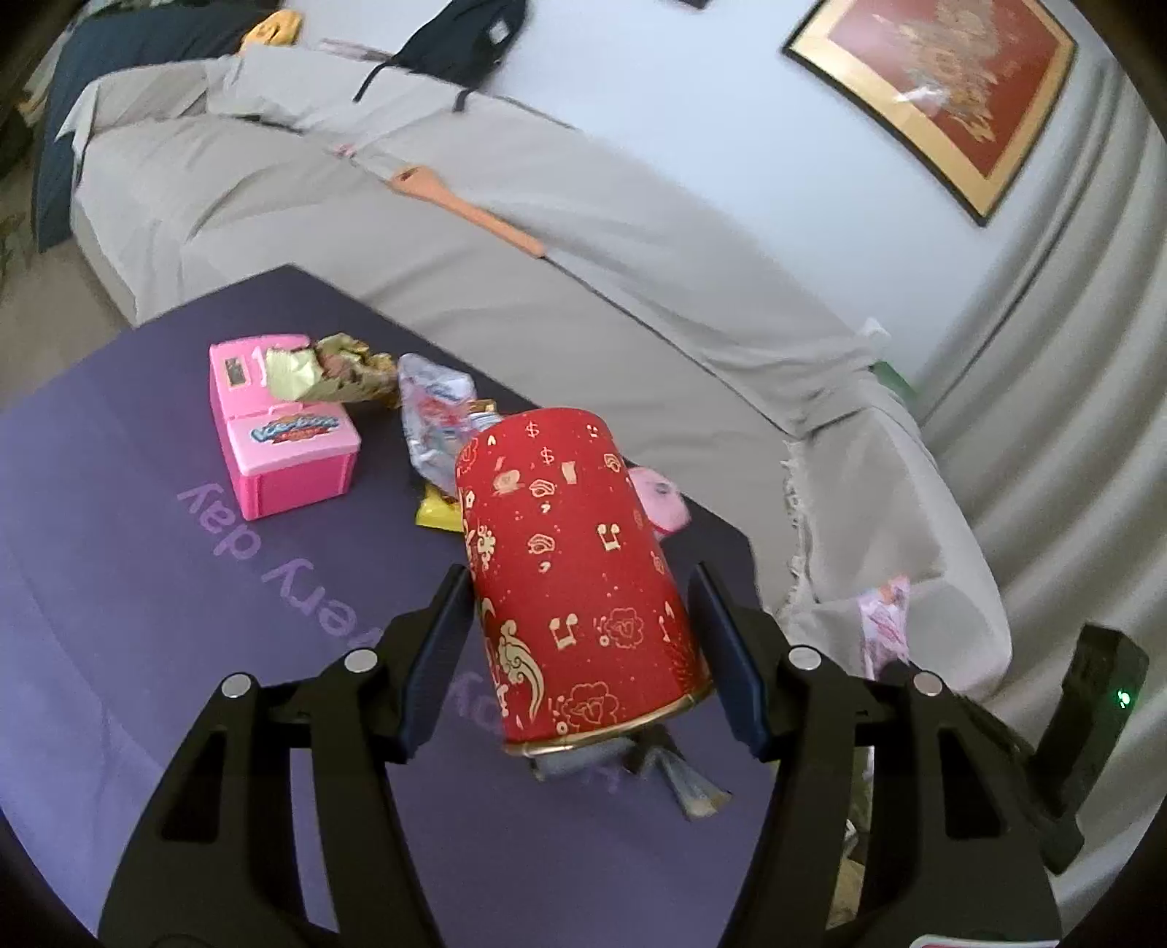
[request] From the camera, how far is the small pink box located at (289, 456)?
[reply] 19 cm
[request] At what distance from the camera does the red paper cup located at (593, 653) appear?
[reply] 9 cm
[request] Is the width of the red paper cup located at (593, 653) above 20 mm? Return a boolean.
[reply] True
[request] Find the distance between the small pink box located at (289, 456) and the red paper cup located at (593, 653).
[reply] 18 cm
